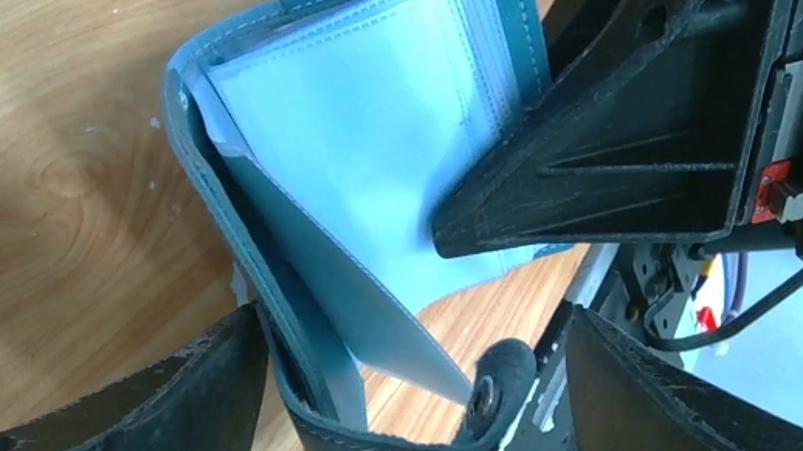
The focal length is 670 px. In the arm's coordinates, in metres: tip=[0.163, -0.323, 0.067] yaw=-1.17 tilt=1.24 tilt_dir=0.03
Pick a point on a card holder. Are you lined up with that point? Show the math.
Card holder: pixel (337, 323)
Going straight down, the gripper lands at: (403, 323)
Gap right in the picture ≈ -0.009 m
Gap up in the picture ≈ 0.000 m
Picture right, in the arm's axes = (cos(yaw), sin(yaw)) = (cos(-1.17), sin(-1.17)) = (0.390, -0.921)
Picture up, in the arm's axes = (-sin(yaw), cos(yaw)) = (0.921, 0.390)
Move = gap right · picture right + gap up · picture up = -0.009 · (0.390, -0.921) + 0.000 · (0.921, 0.390) = (-0.004, 0.008) m
New position = tip + move = (0.163, -0.323) + (-0.004, 0.008) = (0.159, -0.315) m
Distance to move = √((-0.004)² + 0.008²) = 0.009 m
Lined up (within 0.02 m)? 0.009 < 0.02, so yes
